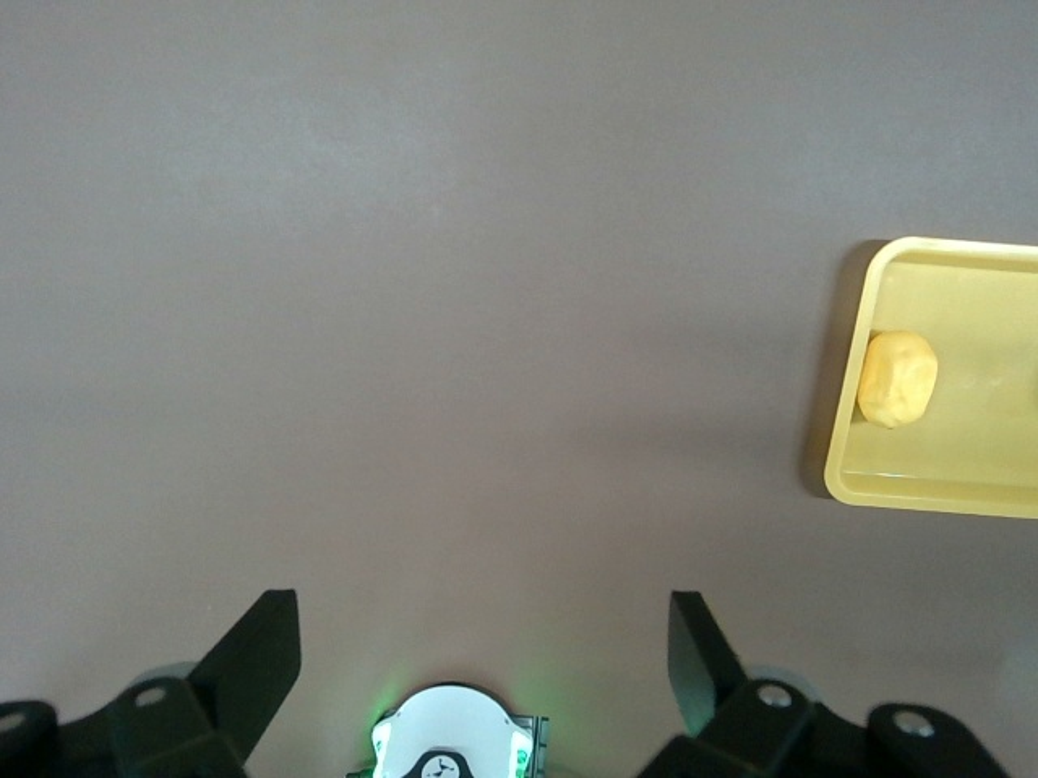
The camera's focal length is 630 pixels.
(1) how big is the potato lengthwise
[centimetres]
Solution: 8.7 cm
